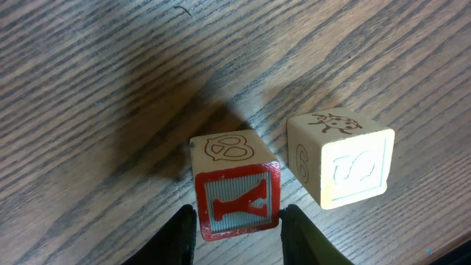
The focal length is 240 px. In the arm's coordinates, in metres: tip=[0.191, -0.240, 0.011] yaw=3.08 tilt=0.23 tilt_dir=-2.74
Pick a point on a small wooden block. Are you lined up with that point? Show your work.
Small wooden block: at (236, 165)
Spot straight below the gripper: (234, 217)
Offset right in the image ≈ 0.000 m
Offset up in the image ≈ 0.027 m
Image right, in the arm's axes = (cos(yaw), sin(yaw)) = (cos(3.08), sin(3.08)) = (-0.998, 0.062)
Image up, in the arm's axes = (-sin(yaw), cos(yaw)) = (-0.062, -0.998)
Move = offset right × image right + offset up × image up = 0.000 × (-0.998, 0.062) + 0.027 × (-0.062, -0.998) = (-0.002, -0.027) m
New position = tip + move = (0.191, -0.240) + (-0.002, -0.027) = (0.189, -0.267) m
Distance to move = √((-0.002)² + (-0.027)²) = 0.027 m
Lined up (within 0.02 m)? 0.027 ≥ 0.02, so no
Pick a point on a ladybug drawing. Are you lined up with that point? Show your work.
Ladybug drawing: at (334, 121)
Spot straight below the gripper: (234, 217)
Offset right in the image ≈ 0.043 m
Offset up in the image ≈ 0.036 m
Image right, in the arm's axes = (cos(yaw), sin(yaw)) = (cos(3.08), sin(3.08)) = (-0.998, 0.062)
Image up, in the arm's axes = (-sin(yaw), cos(yaw)) = (-0.062, -0.998)
Move = offset right × image right + offset up × image up = 0.043 × (-0.998, 0.062) + 0.036 × (-0.062, -0.998) = (-0.045, -0.033) m
New position = tip + move = (0.191, -0.240) + (-0.045, -0.033) = (0.146, -0.273) m
Distance to move = √((-0.045)² + (-0.033)²) = 0.056 m
Lined up (within 0.02 m)? 0.056 ≥ 0.02, so no
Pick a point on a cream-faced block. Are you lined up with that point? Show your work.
Cream-faced block: at (341, 143)
Spot straight below the gripper: (234, 217)
Offset right in the image ≈ 0.037 m
Offset up in the image ≈ 0.032 m
Image right, in the arm's axes = (cos(yaw), sin(yaw)) = (cos(3.08), sin(3.08)) = (-0.998, 0.062)
Image up, in the arm's axes = (-sin(yaw), cos(yaw)) = (-0.062, -0.998)
Move = offset right × image right + offset up × image up = 0.037 × (-0.998, 0.062) + 0.032 × (-0.062, -0.998) = (-0.039, -0.030) m
New position = tip + move = (0.191, -0.240) + (-0.039, -0.030) = (0.152, -0.270) m
Distance to move = √((-0.039)² + (-0.030)²) = 0.049 m
Lined up (within 0.02 m)? 0.049 ≥ 0.02, so no
